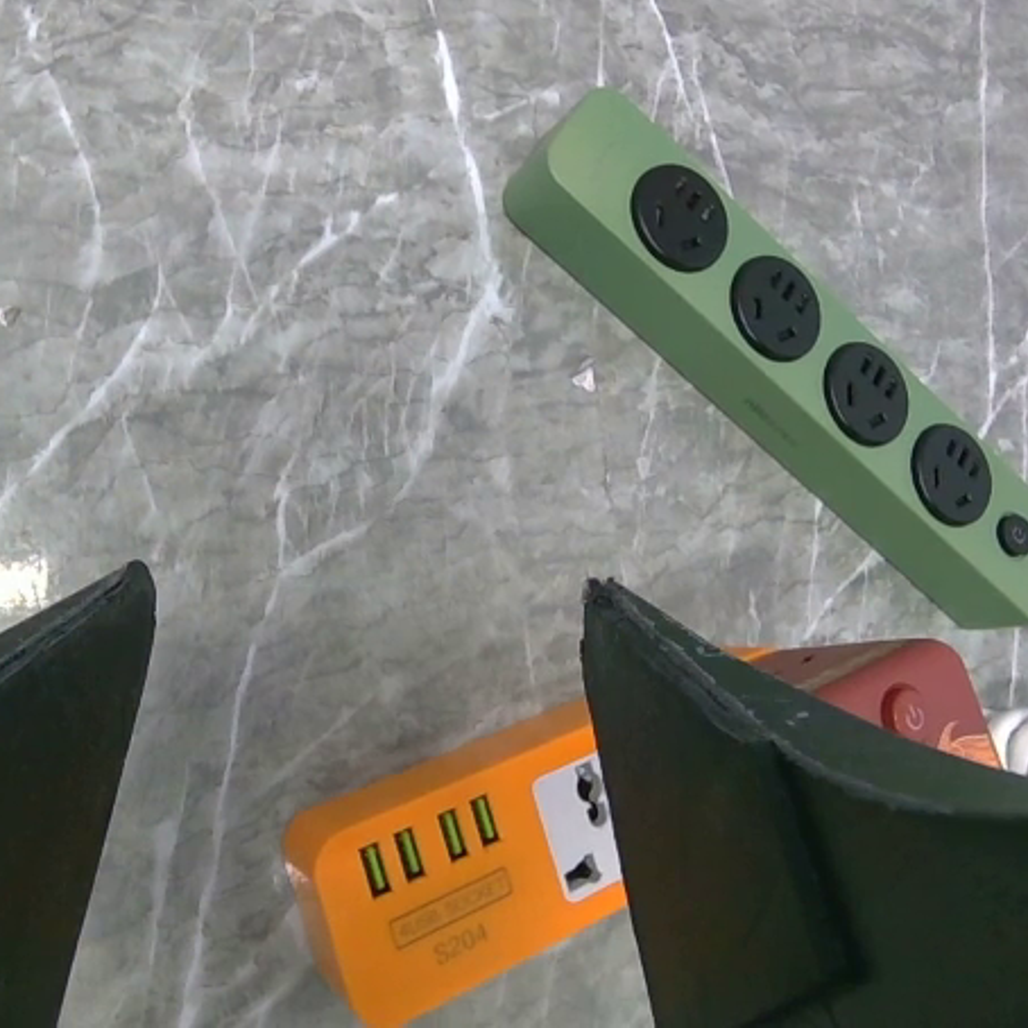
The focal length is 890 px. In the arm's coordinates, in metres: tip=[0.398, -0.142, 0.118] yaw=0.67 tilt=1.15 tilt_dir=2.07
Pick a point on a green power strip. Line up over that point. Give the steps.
Green power strip: pixel (617, 202)
Where the gripper would land: (243, 636)
Error right in the image: about 0.103 m
Error up in the image: about 0.137 m
Image right, in the arm's axes = (cos(yaw), sin(yaw)) = (cos(0.67), sin(0.67)) = (0.784, 0.621)
Image up, in the arm's axes = (-sin(yaw), cos(yaw)) = (-0.621, 0.784)
Move = error right * image right + error up * image up = 0.103 * (0.784, 0.621) + 0.137 * (-0.621, 0.784) = (-0.004, 0.171) m
Goal = tip + move = (0.398, -0.142) + (-0.004, 0.171) = (0.394, 0.029) m
Length of the move = sqrt((-0.004)^2 + 0.171^2) = 0.171 m
Already lined up (within 0.02 m)? 0.171 >= 0.02, so no
